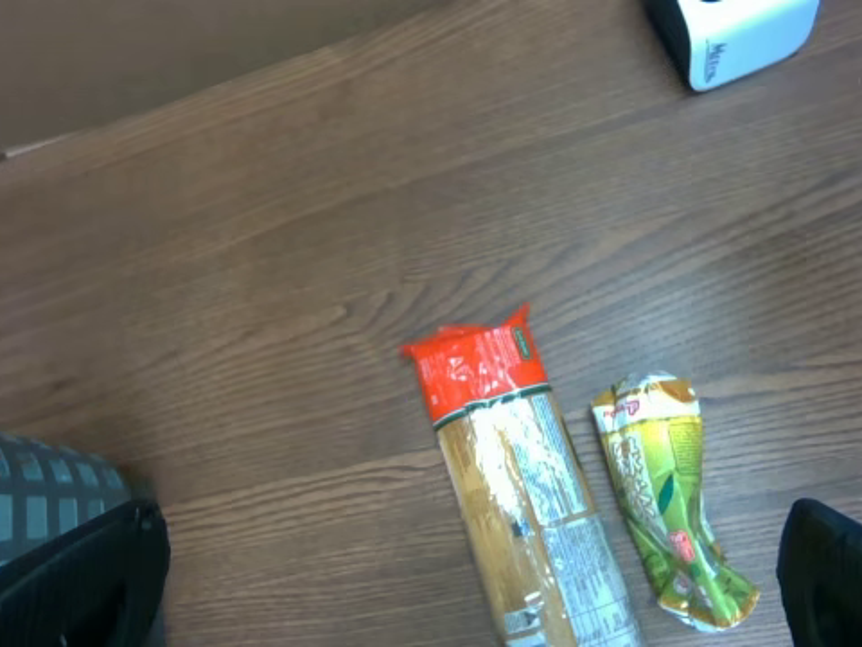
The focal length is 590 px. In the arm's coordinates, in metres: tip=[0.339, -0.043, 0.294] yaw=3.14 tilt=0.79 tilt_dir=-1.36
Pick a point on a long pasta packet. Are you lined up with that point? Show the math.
Long pasta packet: pixel (546, 565)
Where the gripper would land if lowered vertically: (557, 517)
Offset right in the picture ≈ -0.007 m
Offset up in the picture ≈ -0.026 m
Picture right, in the arm's axes = (cos(yaw), sin(yaw)) = (cos(3.14), sin(3.14)) = (-1.000, 0.002)
Picture up, in the arm's axes = (-sin(yaw), cos(yaw)) = (-0.002, -1.000)
Move = offset right × picture right + offset up × picture up = -0.007 × (-1.000, 0.002) + (-0.026) × (-0.002, -1.000) = (0.007, 0.026) m
Target = tip + move = (0.339, -0.043) + (0.007, 0.026) = (0.346, -0.017) m
Length of the move = √(0.007² + 0.026²) = 0.027 m
Lined up (within 0.02 m)? 0.027 ≥ 0.02, so no
